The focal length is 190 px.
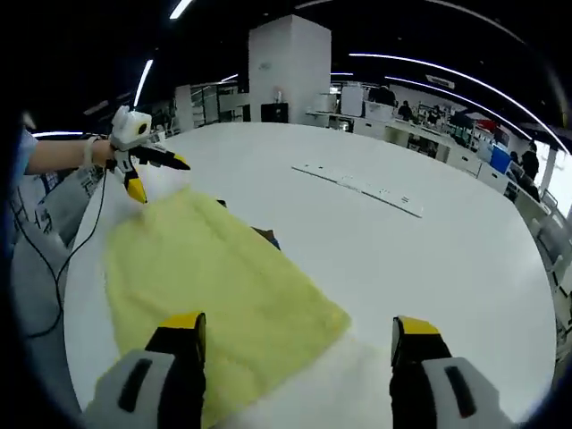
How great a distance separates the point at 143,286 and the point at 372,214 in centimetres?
32.5

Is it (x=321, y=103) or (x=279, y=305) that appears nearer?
(x=279, y=305)

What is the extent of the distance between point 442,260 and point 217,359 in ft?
0.907

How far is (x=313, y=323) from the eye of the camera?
0.459ft

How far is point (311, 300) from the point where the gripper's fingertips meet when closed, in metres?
0.028

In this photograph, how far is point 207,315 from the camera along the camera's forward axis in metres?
0.142

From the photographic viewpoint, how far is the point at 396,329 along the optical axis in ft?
0.290

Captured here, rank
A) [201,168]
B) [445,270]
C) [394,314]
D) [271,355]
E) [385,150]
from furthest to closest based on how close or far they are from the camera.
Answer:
[385,150] → [201,168] → [445,270] → [394,314] → [271,355]

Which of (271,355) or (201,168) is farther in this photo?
(201,168)

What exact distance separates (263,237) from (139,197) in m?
0.209

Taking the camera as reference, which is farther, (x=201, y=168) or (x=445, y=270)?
(x=201, y=168)

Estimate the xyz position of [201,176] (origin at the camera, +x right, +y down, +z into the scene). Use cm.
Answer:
(-22.7, -12.8, 40.1)

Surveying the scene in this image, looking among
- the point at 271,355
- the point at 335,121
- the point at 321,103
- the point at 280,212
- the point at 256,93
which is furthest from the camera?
the point at 335,121

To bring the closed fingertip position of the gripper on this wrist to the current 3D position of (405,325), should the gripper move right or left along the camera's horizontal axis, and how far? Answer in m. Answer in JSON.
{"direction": "right", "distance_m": 0.050}

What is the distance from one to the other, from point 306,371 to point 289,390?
2.0 cm

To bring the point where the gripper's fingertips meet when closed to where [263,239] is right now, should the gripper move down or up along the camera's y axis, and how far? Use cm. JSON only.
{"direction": "up", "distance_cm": 4.3}

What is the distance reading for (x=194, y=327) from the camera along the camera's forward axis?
0.079m

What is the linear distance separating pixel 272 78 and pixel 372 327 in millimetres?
3071

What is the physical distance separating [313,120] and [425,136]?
1677 millimetres

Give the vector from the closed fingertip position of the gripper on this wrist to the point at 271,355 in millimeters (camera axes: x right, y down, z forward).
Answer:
(-29, 38, -11)

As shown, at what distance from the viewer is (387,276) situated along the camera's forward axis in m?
0.181

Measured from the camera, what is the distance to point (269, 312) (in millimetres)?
145

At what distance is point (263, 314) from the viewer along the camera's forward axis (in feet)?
0.473

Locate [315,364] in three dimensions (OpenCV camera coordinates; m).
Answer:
(0.015, 0.102, 0.117)

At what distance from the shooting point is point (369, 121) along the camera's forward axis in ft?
5.748

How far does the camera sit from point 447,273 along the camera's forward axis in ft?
0.576

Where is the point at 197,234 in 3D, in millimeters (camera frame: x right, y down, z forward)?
(-130, 6, 227)
